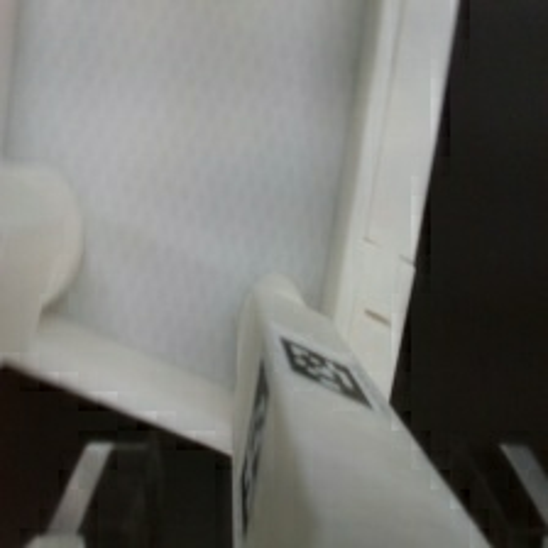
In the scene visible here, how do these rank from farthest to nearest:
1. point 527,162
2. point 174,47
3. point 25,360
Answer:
point 527,162
point 174,47
point 25,360

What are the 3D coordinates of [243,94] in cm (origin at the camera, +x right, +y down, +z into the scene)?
(-1.5, -4.4, 17.0)

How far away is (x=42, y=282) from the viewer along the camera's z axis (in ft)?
0.456

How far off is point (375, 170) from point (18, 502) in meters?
0.179

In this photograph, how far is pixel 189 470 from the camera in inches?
7.20

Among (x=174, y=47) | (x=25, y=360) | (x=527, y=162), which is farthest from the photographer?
(x=527, y=162)

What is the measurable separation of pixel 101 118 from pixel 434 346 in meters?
0.164

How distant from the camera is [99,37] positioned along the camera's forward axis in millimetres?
163

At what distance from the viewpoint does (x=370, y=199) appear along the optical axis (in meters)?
0.154

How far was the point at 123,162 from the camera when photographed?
168 millimetres

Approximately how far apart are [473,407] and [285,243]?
0.107 meters

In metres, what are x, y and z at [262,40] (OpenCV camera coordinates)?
(-0.007, -0.057, 0.169)

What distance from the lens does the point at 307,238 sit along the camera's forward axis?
0.178m

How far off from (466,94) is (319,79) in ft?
0.231

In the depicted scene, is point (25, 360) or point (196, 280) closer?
point (25, 360)

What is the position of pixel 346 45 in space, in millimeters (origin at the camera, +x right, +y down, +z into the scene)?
(30, -56, 173)

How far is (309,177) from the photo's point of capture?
17.6 centimetres

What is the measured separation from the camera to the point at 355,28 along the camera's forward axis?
172mm

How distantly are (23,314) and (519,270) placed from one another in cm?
21.5

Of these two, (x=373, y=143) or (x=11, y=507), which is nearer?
(x=373, y=143)

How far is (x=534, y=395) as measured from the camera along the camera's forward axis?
0.650ft

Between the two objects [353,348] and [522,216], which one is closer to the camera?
[353,348]

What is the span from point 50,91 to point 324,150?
0.387 feet
